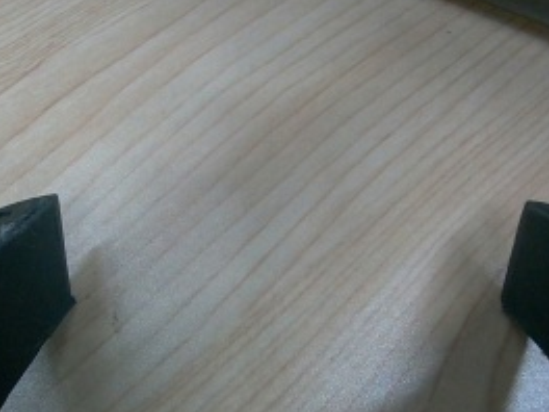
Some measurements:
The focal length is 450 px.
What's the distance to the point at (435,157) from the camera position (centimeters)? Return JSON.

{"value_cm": 11.4}

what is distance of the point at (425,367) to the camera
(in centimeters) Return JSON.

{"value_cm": 9.3}

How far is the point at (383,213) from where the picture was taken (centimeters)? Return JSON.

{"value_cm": 10.6}

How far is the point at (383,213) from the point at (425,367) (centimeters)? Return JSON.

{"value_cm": 3.4}

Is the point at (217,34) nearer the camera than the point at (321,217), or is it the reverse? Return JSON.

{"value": "point at (321,217)"}

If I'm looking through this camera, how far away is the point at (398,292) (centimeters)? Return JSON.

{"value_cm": 9.9}

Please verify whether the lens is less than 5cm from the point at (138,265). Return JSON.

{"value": false}

